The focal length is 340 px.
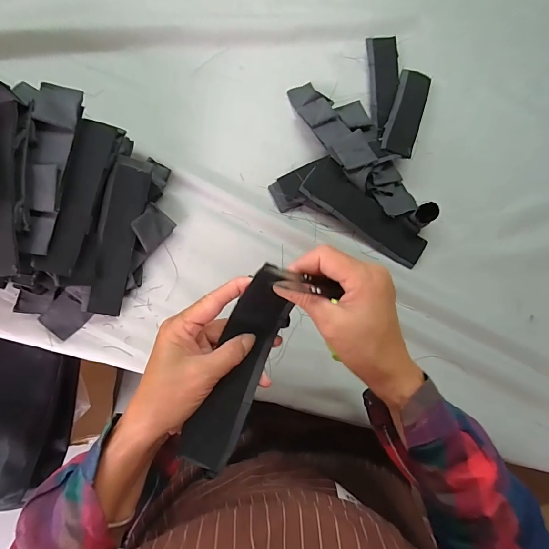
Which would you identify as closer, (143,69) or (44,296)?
(44,296)

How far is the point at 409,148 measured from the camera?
48.1cm

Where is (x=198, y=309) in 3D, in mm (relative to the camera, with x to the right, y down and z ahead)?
(-61, 28, 272)

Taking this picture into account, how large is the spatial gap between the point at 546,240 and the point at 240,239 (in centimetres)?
41.6

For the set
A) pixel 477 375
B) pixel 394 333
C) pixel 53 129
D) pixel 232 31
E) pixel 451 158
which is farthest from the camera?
pixel 232 31

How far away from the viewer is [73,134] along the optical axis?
39.6 cm

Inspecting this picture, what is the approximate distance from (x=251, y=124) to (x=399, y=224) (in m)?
0.277

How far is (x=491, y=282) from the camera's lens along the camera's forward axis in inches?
17.97

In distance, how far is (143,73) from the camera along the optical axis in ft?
1.827

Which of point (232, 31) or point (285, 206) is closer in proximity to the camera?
point (285, 206)

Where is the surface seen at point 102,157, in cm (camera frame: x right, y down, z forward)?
(-20.5, -14.0, 40.9)

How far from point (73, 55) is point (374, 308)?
2.013 ft

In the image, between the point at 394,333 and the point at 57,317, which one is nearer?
the point at 394,333

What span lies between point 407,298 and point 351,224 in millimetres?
123

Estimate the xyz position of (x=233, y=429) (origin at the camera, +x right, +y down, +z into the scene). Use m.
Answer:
(-0.034, 0.126, 0.279)

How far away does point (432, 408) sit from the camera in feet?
0.824

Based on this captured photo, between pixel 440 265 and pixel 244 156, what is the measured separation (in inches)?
12.64

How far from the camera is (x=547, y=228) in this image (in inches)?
18.73

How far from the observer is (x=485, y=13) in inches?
22.53

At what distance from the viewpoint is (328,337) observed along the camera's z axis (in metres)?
0.249

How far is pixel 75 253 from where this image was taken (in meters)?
0.392

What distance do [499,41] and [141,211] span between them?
2.087ft

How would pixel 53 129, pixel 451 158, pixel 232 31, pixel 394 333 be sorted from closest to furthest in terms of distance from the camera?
1. pixel 394 333
2. pixel 53 129
3. pixel 451 158
4. pixel 232 31
